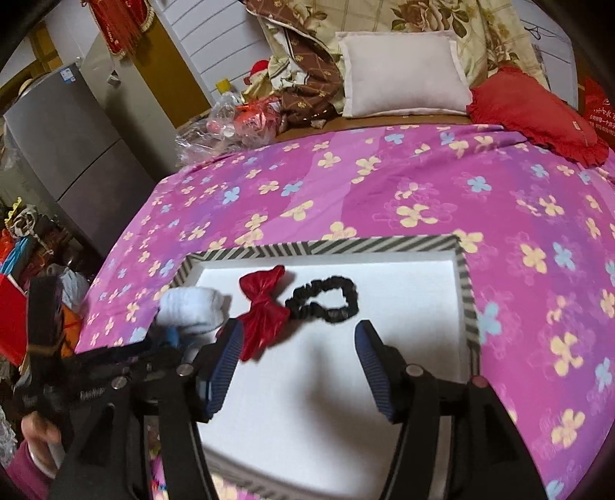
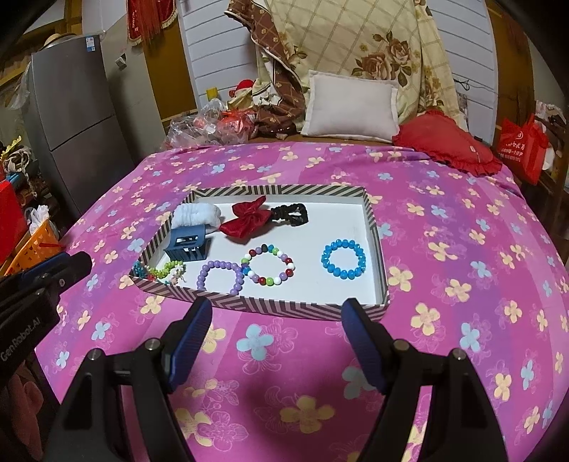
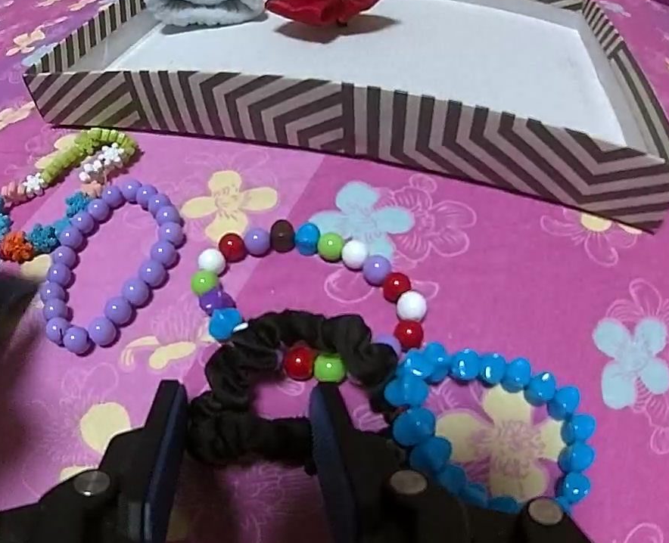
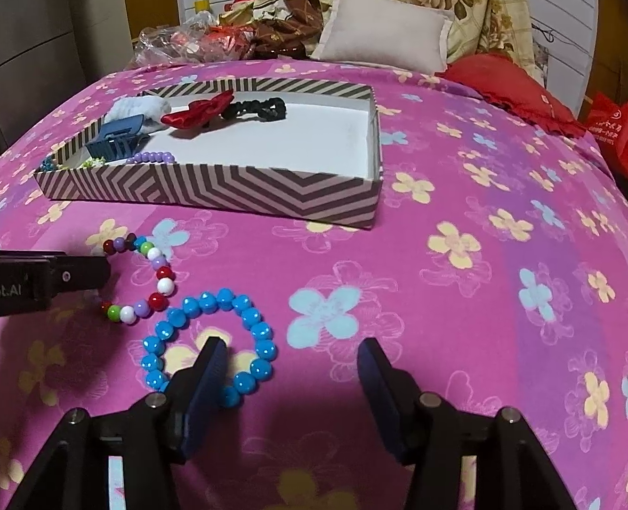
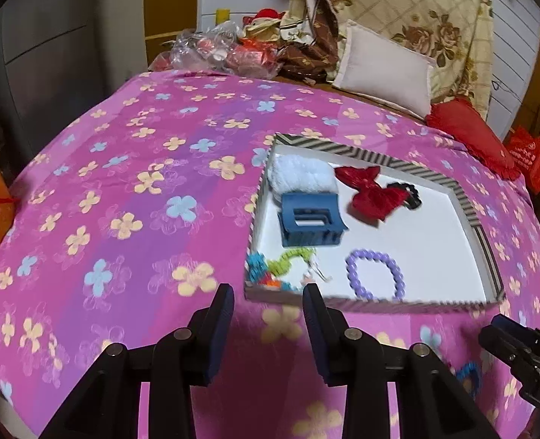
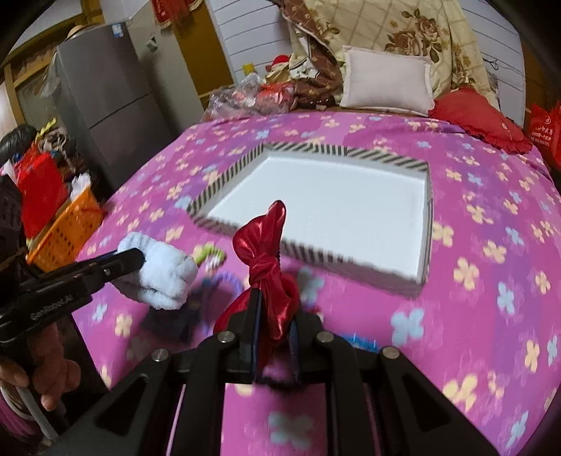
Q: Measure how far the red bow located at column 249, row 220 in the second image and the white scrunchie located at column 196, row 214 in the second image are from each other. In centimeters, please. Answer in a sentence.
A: The red bow located at column 249, row 220 in the second image and the white scrunchie located at column 196, row 214 in the second image sit about 9.3 centimetres from each other.
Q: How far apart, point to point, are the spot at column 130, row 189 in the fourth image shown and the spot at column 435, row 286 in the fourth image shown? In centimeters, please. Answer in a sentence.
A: In the real scene, the spot at column 130, row 189 in the fourth image shown and the spot at column 435, row 286 in the fourth image shown are separated by 22.2 centimetres, point to point.
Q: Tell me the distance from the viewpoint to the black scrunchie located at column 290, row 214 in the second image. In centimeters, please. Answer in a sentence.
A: The distance between the camera and the black scrunchie located at column 290, row 214 in the second image comes out to 36.8 centimetres.
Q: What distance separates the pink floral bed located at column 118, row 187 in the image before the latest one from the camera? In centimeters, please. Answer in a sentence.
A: The pink floral bed located at column 118, row 187 in the image before the latest one has a depth from the camera of 27.3 centimetres.
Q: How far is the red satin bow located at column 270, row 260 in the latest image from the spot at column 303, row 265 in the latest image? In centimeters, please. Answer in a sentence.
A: The straight-line distance between the red satin bow located at column 270, row 260 in the latest image and the spot at column 303, row 265 in the latest image is 12.1 centimetres.
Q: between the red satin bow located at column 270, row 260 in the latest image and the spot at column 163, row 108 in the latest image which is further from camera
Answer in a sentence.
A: Between the red satin bow located at column 270, row 260 in the latest image and the spot at column 163, row 108 in the latest image, the object deeper in the scene is the spot at column 163, row 108 in the latest image.
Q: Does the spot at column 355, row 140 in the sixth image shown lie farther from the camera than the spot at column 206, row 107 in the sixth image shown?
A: no
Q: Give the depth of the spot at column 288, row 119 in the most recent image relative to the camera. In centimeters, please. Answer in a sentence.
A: The spot at column 288, row 119 in the most recent image has a depth from the camera of 63.9 centimetres.
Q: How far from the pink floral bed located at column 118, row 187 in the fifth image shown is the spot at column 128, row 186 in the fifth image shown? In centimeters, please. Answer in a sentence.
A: The distance from the spot at column 128, row 186 in the fifth image shown to the pink floral bed located at column 118, row 187 in the fifth image shown is 1.7 centimetres.
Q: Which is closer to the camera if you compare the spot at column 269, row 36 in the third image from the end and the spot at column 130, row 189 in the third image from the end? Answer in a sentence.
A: Checking the spot at column 269, row 36 in the third image from the end against the spot at column 130, row 189 in the third image from the end, the one with less depth is the spot at column 130, row 189 in the third image from the end.
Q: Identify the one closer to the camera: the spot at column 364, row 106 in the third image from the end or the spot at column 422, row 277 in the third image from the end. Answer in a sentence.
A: Looking at the spot at column 364, row 106 in the third image from the end and the spot at column 422, row 277 in the third image from the end, the camera sits closer to the spot at column 422, row 277 in the third image from the end.
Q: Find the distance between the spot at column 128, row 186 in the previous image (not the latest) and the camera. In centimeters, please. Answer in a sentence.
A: Seen from the camera, the spot at column 128, row 186 in the previous image (not the latest) lies at a depth of 27.7 centimetres.
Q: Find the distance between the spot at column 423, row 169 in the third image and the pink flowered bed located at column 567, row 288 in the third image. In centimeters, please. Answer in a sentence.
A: The 3D distance between the spot at column 423, row 169 in the third image and the pink flowered bed located at column 567, row 288 in the third image comes to 7.8 centimetres.
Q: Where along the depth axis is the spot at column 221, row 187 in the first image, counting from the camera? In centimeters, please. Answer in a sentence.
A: From the lens, the spot at column 221, row 187 in the first image is about 51.2 centimetres away.
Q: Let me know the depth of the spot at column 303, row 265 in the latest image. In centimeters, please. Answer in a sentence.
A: The camera is separated from the spot at column 303, row 265 in the latest image by 24.2 centimetres.
